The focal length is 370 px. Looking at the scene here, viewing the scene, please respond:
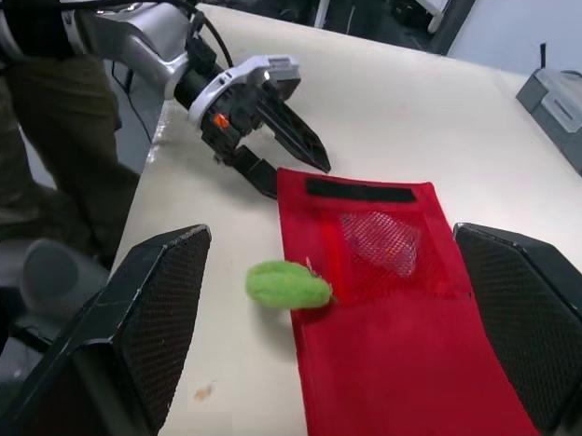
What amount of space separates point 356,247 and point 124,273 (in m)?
0.29

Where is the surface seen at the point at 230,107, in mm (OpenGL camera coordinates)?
(-50, 94, -307)

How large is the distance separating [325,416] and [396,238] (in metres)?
0.18

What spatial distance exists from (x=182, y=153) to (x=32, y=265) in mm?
206

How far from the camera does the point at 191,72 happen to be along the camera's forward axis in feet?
1.03

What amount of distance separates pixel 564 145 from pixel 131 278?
664 mm

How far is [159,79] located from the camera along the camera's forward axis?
0.31 meters

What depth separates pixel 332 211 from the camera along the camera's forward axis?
0.36 meters

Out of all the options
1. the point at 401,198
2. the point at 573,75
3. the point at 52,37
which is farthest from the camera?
the point at 573,75

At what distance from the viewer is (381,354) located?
0.27 m

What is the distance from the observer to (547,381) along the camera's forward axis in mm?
65

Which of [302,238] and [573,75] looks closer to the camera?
[302,238]

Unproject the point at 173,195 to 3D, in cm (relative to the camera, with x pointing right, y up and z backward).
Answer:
(-11.0, 2.2, -34.3)

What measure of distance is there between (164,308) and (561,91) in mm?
711

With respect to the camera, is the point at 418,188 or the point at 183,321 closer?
the point at 183,321

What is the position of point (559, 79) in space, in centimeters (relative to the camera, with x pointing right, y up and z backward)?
(44.9, 23.2, -59.5)

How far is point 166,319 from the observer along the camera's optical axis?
0.07 meters

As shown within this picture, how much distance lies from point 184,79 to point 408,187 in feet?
0.86

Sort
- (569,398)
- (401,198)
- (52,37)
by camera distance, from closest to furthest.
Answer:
(569,398), (52,37), (401,198)

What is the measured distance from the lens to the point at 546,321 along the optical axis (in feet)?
0.21

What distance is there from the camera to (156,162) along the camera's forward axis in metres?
0.37

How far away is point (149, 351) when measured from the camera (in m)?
0.07
